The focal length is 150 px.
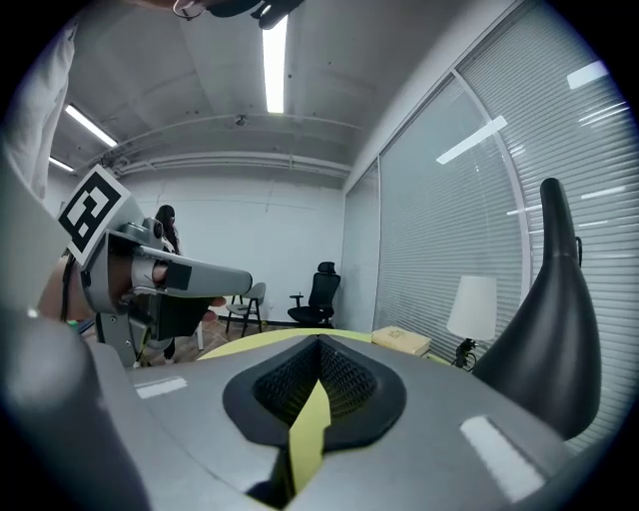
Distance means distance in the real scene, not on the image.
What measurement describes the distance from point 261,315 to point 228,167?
2930 mm

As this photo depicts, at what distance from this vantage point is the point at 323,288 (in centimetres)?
226.3

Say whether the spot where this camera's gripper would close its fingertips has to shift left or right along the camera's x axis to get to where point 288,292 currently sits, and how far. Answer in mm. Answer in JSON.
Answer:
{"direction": "left", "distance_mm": 522}

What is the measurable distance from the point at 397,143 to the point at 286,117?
6.327 feet

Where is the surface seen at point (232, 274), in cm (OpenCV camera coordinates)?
(-8.2, 1.8, 13.0)

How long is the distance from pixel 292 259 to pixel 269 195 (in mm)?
1277

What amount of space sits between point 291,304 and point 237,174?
8.794ft

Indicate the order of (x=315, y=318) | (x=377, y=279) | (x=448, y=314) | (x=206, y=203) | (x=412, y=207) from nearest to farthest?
(x=448, y=314) < (x=412, y=207) < (x=377, y=279) < (x=315, y=318) < (x=206, y=203)

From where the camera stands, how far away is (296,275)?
255.2 centimetres

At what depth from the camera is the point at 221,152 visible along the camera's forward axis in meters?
1.851

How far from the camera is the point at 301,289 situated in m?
2.549

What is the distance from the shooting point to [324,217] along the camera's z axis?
2.703 m

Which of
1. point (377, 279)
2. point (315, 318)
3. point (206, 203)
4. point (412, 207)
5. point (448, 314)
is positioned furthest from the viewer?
point (206, 203)

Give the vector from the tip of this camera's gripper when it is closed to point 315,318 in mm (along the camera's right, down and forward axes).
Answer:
(-44, 777, 1796)

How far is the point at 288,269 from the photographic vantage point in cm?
254.2

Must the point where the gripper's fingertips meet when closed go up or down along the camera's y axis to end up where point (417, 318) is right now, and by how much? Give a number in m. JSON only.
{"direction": "down", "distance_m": 0.344}

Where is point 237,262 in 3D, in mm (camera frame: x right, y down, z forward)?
(-1411, 118, 2414)

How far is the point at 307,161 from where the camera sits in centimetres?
215.1

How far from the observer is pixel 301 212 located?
8.696ft

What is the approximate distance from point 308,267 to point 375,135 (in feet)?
7.241

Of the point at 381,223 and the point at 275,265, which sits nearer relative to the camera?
the point at 381,223

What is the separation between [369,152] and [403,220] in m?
1.218

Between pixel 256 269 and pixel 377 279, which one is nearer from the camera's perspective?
pixel 377 279

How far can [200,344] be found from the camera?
1.334 metres

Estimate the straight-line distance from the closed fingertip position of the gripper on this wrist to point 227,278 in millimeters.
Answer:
86

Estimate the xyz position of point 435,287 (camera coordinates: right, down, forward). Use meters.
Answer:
(0.665, 0.181, 0.722)

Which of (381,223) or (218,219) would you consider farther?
(218,219)
